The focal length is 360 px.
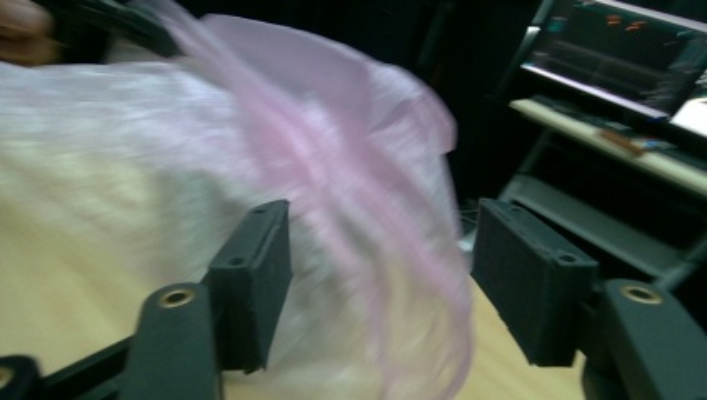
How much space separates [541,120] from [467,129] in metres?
0.367

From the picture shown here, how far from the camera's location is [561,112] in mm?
1476

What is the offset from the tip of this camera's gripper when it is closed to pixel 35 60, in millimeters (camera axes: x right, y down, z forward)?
(-252, -113, 164)

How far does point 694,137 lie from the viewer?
143.1cm

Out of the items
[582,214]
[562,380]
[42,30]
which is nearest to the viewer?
[42,30]

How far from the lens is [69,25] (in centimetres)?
25.3

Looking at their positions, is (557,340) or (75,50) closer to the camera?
(557,340)

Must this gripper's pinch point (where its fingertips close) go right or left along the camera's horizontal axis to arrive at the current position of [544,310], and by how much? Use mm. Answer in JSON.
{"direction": "right", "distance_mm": 31}

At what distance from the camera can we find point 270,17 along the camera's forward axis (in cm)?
141.3

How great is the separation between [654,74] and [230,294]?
6.327 ft

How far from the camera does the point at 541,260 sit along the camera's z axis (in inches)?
2.97

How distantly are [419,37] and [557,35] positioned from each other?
2.237 ft

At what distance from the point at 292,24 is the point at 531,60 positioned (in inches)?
42.74

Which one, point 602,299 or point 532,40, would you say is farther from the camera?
point 532,40

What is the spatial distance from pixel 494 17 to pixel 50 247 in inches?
71.57

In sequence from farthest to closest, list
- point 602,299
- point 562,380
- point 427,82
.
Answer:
point 427,82, point 562,380, point 602,299

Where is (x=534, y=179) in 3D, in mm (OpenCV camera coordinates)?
(921, -105, 1831)

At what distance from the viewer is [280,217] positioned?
3.68 inches

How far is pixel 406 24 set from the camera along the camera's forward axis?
1.467 metres

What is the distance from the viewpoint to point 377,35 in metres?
1.534

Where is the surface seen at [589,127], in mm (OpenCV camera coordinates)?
(913, -279, 1389)

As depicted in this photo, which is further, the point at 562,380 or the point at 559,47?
the point at 559,47

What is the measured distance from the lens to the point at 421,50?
2001mm

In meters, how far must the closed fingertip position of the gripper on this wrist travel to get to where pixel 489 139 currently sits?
1.745

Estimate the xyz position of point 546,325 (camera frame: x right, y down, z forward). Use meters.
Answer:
(0.040, 0.026, 0.075)

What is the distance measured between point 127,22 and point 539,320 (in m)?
0.320

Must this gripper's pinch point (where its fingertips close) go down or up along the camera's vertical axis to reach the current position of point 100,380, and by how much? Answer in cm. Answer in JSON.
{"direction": "down", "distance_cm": 2.4}
